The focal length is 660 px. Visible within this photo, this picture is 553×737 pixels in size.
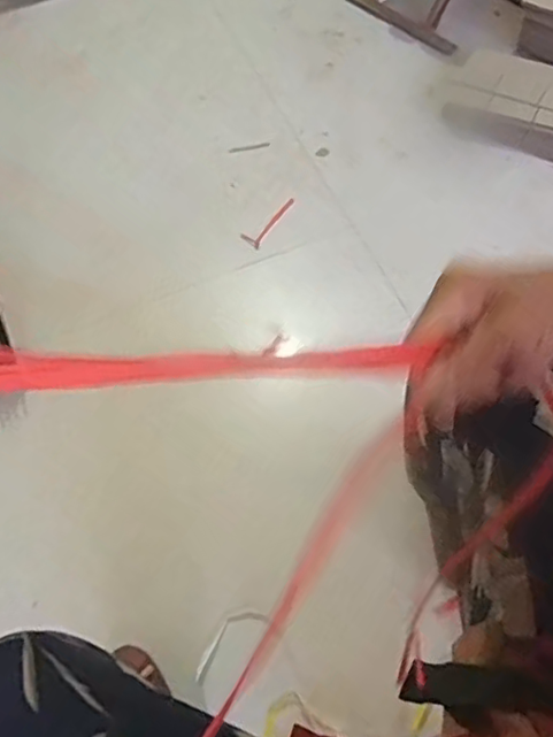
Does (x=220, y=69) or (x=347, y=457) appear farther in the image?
(x=220, y=69)

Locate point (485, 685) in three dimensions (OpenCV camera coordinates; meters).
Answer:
(0.132, 0.196, 0.427)

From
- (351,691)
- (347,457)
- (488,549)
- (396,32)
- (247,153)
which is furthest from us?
(396,32)

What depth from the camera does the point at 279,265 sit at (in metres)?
1.084

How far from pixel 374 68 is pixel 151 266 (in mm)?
661

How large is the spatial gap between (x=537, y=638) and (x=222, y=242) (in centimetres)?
86.9

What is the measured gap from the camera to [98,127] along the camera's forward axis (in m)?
1.292

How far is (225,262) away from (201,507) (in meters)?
0.431

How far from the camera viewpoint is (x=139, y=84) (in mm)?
1351

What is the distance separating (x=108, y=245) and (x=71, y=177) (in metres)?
0.192

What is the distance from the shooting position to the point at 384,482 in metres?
0.948

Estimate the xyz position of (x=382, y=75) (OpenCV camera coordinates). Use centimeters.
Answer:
(22.3, -62.0, 131.7)

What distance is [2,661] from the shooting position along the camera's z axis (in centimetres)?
44.0

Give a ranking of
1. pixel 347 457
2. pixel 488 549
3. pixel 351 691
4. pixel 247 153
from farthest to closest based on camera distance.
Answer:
pixel 247 153, pixel 347 457, pixel 351 691, pixel 488 549

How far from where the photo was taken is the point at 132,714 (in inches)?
17.42

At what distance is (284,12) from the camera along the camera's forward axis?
1.477 metres

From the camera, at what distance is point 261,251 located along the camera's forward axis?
1.152 metres

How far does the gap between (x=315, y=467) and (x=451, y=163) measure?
2.071 feet

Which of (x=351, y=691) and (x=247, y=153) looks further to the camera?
(x=247, y=153)

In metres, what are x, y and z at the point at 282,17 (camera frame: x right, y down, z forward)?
(0.014, -0.825, 1.465)

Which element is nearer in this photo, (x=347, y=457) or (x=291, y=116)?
(x=347, y=457)

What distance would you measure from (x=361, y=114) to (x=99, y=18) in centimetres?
69.9

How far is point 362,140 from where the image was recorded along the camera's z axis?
4.073 feet
